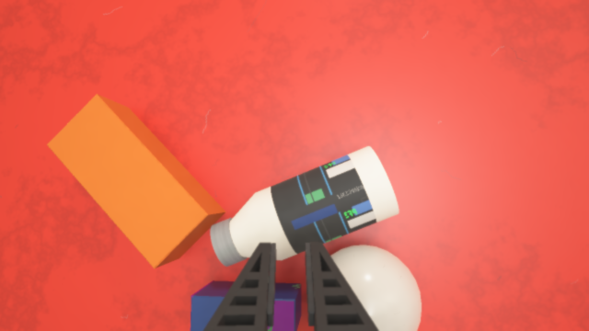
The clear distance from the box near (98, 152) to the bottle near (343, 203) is 0.4 cm.
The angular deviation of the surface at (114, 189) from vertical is 90 deg.
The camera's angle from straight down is 8 deg.
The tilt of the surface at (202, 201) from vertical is 1 deg.
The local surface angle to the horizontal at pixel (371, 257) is 61 deg.
